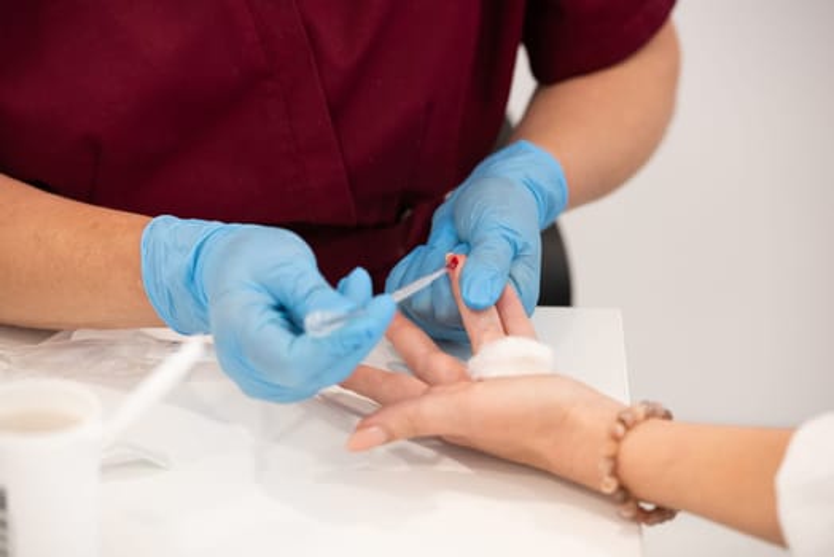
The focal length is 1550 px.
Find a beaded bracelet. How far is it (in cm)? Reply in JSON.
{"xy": [611, 465], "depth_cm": 97.2}
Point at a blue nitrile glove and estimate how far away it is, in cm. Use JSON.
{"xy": [260, 303], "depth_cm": 96.0}
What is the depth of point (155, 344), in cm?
113.7
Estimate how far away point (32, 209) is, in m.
1.12
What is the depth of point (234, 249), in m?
1.00
